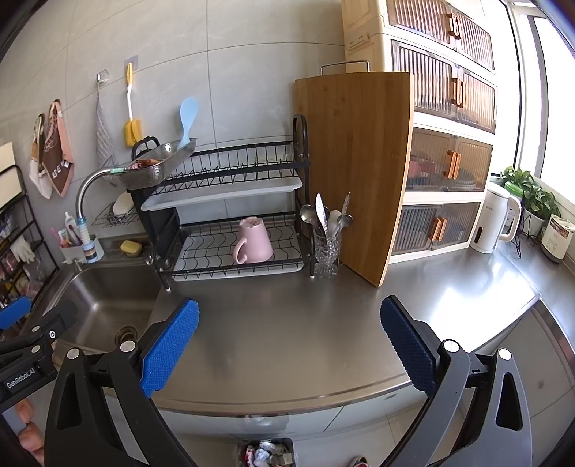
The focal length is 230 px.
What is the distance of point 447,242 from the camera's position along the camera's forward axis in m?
0.613

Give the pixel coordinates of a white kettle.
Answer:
[496,216]

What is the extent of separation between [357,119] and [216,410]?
628 mm

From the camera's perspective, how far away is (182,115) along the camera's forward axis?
1.620 ft

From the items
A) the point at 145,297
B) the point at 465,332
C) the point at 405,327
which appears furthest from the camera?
the point at 145,297

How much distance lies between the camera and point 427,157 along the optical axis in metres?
0.454

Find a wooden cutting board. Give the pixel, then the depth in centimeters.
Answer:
(357,172), 47.2 centimeters

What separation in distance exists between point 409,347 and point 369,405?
0.596 m

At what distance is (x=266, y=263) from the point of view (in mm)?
526

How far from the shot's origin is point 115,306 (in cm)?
73.6

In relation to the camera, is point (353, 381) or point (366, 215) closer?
point (353, 381)

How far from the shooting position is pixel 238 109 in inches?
22.35

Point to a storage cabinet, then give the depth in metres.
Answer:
(441,124), 0.402 metres

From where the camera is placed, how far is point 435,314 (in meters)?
0.436

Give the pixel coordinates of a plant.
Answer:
(525, 190)

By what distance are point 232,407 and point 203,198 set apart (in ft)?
1.345

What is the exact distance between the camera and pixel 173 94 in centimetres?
50.8

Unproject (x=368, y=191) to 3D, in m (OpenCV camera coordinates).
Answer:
(0.177, -0.093, 0.464)

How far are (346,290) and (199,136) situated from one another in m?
0.598

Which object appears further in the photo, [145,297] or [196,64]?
[145,297]

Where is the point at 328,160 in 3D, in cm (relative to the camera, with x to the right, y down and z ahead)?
(10.2, -18.1, 53.4)
